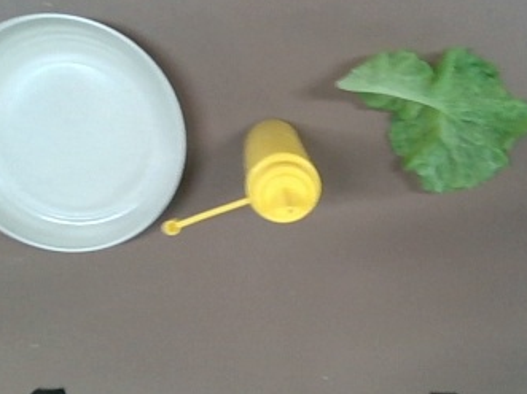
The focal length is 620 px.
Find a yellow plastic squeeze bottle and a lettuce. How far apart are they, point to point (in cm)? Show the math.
Yellow plastic squeeze bottle: pixel (281, 173), depth ≈ 39.1 cm
Lettuce: pixel (457, 124), depth ≈ 51.5 cm
Difference in the image plane ≈ 15.1 cm
Depth difference = 51.5 − 39.1 = 12.4 cm
Distance = √(difference in the image plane² + depth difference²) = √(15.1² + 12.4²) = 19.5 cm
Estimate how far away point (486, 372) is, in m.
0.606
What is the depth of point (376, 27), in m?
0.511
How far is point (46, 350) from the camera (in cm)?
58.3
